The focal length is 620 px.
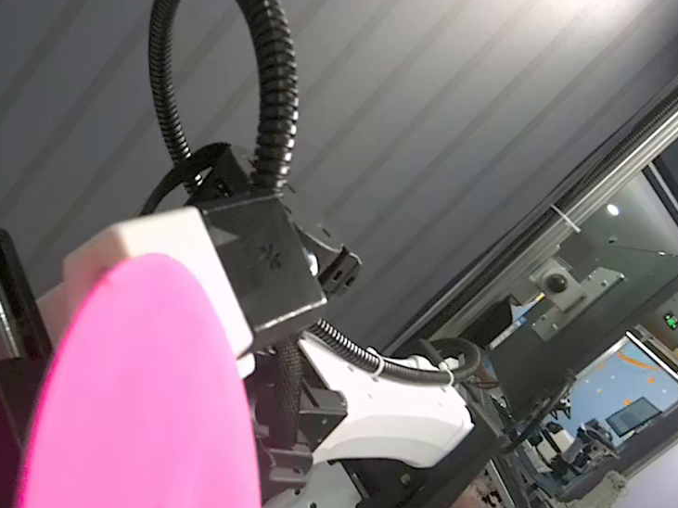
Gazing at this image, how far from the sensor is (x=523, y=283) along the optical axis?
2.779 ft

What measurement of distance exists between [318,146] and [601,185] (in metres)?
0.35

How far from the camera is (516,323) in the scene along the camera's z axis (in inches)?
34.47

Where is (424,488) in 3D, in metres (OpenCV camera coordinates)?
(0.060, 0.167, 0.486)

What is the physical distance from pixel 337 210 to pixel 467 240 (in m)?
0.18

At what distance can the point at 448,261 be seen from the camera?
823 millimetres

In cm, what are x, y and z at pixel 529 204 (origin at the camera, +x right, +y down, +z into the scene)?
(22.3, -5.6, 82.0)

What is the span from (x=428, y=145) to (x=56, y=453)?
0.70 metres

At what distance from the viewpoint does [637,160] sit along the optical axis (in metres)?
0.81

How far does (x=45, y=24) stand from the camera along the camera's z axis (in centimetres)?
54.4

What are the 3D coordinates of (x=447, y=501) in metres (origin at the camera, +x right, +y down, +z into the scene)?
(0.078, 0.178, 0.494)

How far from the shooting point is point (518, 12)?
0.70 meters

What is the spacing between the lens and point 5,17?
52.9cm

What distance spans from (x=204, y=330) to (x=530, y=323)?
2.731ft

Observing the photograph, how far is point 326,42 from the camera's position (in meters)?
0.64

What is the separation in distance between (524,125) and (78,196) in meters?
0.51

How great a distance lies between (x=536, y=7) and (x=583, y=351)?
34.2cm

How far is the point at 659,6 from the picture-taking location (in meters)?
0.75
